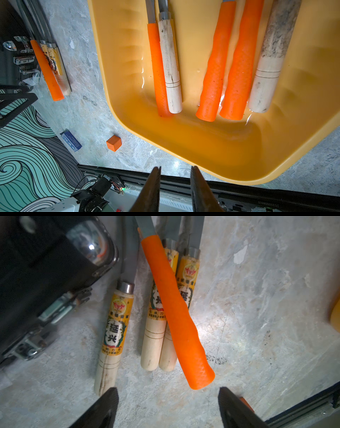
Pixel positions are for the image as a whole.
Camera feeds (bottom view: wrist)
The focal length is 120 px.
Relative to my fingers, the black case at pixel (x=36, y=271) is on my left.
